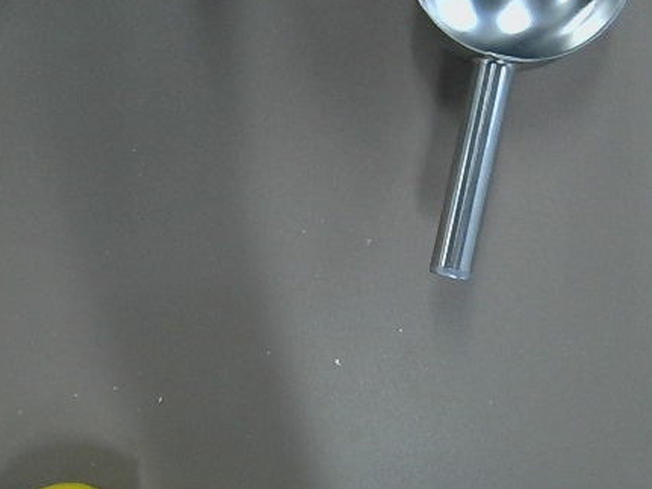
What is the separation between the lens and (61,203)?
1.206 ft

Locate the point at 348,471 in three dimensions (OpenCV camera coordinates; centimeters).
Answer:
(1.2, 12.4, 37.9)

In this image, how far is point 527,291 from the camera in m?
0.364

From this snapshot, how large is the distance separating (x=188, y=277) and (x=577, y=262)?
0.203m

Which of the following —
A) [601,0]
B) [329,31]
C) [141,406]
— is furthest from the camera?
[141,406]

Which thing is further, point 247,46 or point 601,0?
point 247,46

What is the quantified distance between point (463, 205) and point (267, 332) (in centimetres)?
12.9

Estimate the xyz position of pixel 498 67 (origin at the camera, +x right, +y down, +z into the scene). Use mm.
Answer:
(75, -77, 307)

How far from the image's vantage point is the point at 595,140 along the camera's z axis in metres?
0.353

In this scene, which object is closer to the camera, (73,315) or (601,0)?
(601,0)

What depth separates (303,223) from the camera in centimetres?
36.4

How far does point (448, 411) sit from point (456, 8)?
203 millimetres

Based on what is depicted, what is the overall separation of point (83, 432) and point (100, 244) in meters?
0.105

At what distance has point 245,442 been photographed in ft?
1.244

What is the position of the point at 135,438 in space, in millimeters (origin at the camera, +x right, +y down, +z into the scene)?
(-105, 106, 381)

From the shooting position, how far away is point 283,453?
379mm

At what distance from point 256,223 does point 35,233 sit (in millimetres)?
117

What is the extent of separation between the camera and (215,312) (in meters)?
0.371

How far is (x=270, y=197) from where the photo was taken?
0.363m

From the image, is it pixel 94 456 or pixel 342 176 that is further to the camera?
pixel 94 456

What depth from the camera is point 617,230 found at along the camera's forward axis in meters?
0.358

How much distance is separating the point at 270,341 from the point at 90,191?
12.2cm

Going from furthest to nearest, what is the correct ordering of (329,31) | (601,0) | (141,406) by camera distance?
(141,406) > (329,31) > (601,0)
